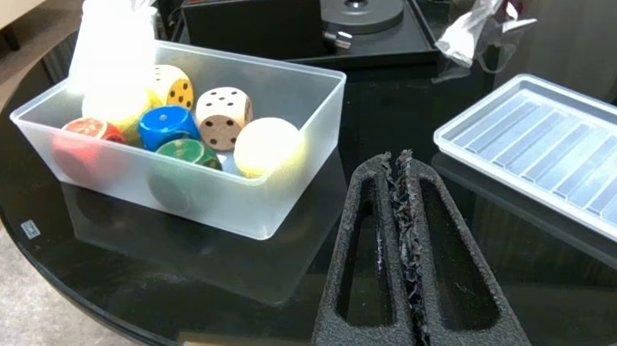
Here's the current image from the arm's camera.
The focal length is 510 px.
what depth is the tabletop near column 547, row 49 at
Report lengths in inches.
26.3
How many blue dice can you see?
You can see one blue die.
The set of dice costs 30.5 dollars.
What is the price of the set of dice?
The set of dice costs 30.5 dollars.
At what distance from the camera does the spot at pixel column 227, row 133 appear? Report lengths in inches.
20.1
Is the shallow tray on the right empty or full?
It is empty.
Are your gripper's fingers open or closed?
They are closed.
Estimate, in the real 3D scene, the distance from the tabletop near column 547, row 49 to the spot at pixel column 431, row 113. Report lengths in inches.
8.9
